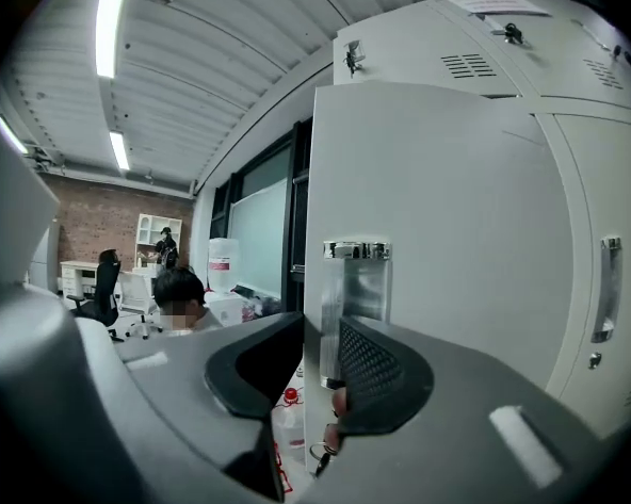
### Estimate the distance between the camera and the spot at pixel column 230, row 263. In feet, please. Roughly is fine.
It's about 4ft away.

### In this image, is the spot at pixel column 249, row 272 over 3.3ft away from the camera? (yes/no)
yes

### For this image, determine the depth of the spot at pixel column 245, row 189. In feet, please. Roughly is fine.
The spot at pixel column 245, row 189 sits about 8ft away.

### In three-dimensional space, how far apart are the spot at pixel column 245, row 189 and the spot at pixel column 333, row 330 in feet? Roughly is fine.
Roughly 9ft in a straight line.

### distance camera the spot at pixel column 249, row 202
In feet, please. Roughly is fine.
Estimated at 7ft.

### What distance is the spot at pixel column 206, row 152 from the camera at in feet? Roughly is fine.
It's roughly 7ft from the lens.

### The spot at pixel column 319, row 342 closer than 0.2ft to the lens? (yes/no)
no

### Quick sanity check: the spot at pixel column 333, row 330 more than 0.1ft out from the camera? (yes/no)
yes

